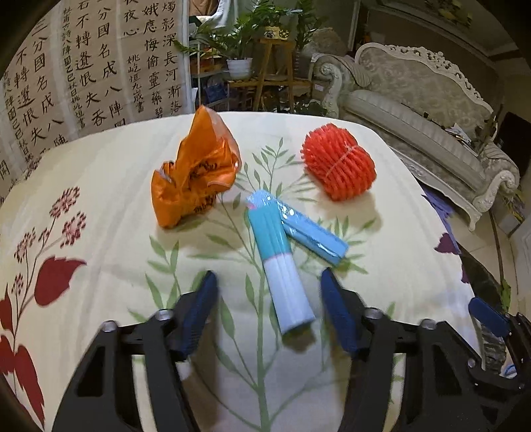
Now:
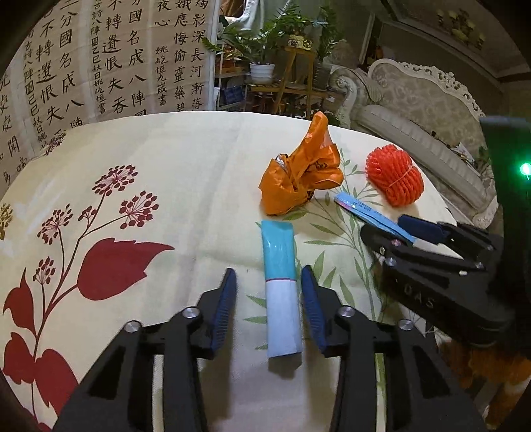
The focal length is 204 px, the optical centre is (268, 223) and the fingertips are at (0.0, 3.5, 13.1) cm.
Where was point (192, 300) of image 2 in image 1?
[93, 309]
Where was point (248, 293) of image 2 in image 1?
[129, 308]
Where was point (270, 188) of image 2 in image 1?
[155, 201]
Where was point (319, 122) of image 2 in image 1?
[197, 118]
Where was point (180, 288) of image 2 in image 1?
[87, 298]
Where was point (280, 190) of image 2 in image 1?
[160, 202]
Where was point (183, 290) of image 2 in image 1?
[88, 300]
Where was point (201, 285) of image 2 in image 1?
[100, 296]
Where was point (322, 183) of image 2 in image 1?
[211, 187]
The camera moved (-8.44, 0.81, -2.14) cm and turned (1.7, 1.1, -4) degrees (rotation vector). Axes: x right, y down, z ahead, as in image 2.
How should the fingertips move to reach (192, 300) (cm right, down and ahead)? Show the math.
Same point in image 1: (93, 309)
Lens distortion: too large to triangulate
Estimated depth ≈ 11.2 cm
Right of the camera ≈ -4.6 cm
Down from the camera ≈ 4.7 cm
Offset = (right, down, depth) - fingertips = (-4.6, 4.7, 11.2) - (0.0, 3.5, 13.1) = (-4.6, 1.2, -1.9) cm
Between the fingers? maybe
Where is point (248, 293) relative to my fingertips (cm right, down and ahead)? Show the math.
Same point in image 1: (129, 308)
Lens distortion: too large to triangulate
Estimated depth ≈ 12.0 cm
Right of the camera ≈ -1.2 cm
Down from the camera ≈ 4.3 cm
Offset = (right, down, depth) - fingertips = (-1.2, 4.3, 12.0) - (0.0, 3.5, 13.1) = (-1.2, 0.8, -1.1) cm
Between the fingers? yes
